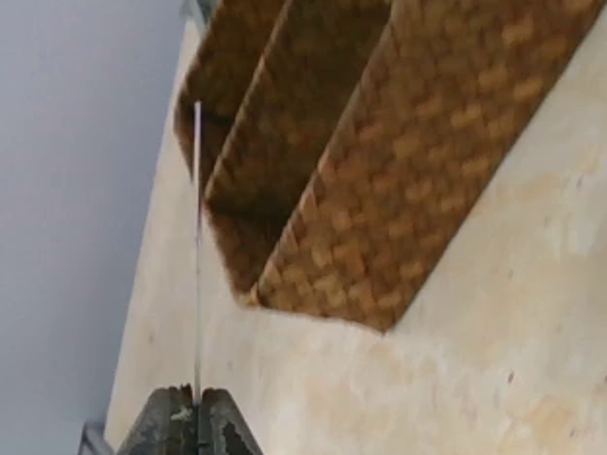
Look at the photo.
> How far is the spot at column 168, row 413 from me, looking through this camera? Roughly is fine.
roughly 12 centimetres
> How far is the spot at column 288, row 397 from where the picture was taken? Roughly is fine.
roughly 48 centimetres
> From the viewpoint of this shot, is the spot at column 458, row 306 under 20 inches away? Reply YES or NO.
YES
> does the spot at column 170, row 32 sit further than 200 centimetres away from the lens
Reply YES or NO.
NO
